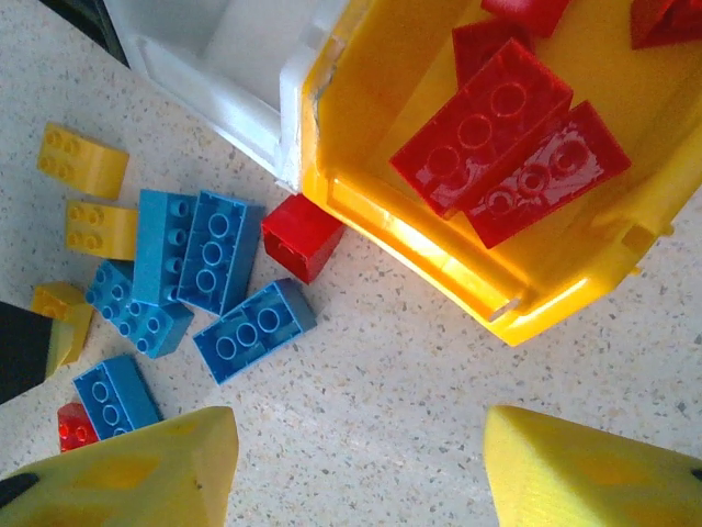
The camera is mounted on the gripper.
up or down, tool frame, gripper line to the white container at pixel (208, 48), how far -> Up 0.08 metres
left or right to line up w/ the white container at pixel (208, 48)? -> Left
